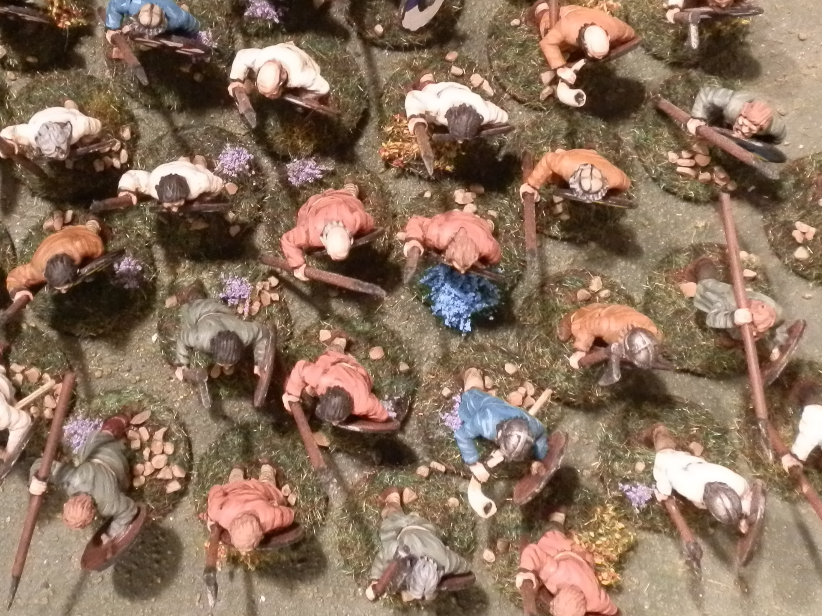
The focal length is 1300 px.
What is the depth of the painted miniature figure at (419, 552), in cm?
23.2
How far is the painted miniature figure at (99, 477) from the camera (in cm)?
23.7
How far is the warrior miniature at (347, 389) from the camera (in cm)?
23.1
